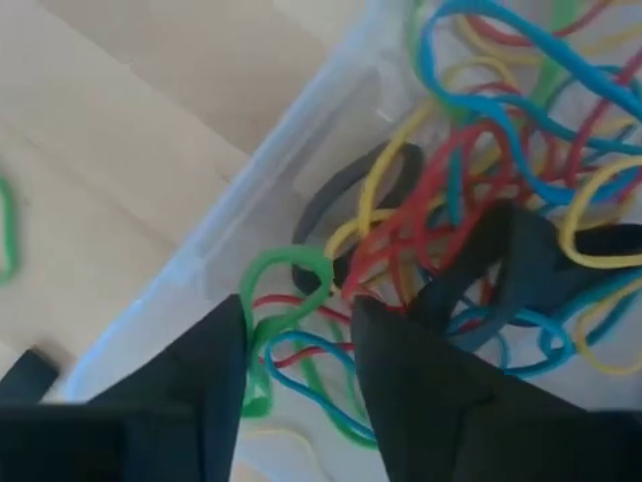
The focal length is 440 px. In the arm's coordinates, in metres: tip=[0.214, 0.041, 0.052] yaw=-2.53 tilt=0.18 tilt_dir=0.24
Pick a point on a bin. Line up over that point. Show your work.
Bin: pixel (273, 174)
Going straight down, the gripper lands at: (313, 244)
Gap right in the picture ~ -0.017 m
Gap up in the picture ~ 0.025 m
Picture right, in the arm's axes = (cos(yaw), sin(yaw)) = (cos(-2.53), sin(-2.53)) = (-0.819, -0.574)
Picture up, in the arm's axes = (-sin(yaw), cos(yaw)) = (0.574, -0.819)
Move = gap right * picture right + gap up * picture up = -0.017 * (-0.819, -0.574) + 0.025 * (0.574, -0.819) = (0.028, -0.011) m
New position = tip + move = (0.214, 0.041) + (0.028, -0.011) = (0.242, 0.030) m
Length of the move = sqrt(0.028**2 + (-0.011)**2) = 0.030 m
Lined up before moving (within 0.02 m)? 0.030 >= 0.02, so no
